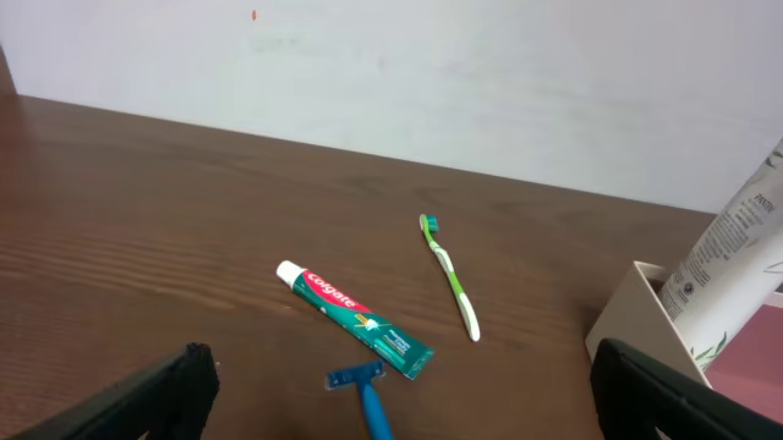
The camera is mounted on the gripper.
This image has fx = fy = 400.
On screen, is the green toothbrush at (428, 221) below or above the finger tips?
In the image, the green toothbrush at (428, 221) is above the finger tips.

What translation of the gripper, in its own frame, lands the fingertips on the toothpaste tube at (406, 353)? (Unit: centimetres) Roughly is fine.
Go 1 cm right, 14 cm down and 15 cm forward.

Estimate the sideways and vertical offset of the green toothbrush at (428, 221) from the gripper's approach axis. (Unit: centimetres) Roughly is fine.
Shift 4 cm right and 13 cm down.

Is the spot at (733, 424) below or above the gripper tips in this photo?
The spot at (733, 424) appears below the gripper tips in the photo.

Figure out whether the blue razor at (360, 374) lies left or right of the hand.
I'm going with left.

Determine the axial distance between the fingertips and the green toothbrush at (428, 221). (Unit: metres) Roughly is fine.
Approx. 0.34 m.

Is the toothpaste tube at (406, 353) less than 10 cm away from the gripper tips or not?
no

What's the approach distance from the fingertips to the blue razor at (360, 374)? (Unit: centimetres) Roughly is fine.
That'd be 13 cm.

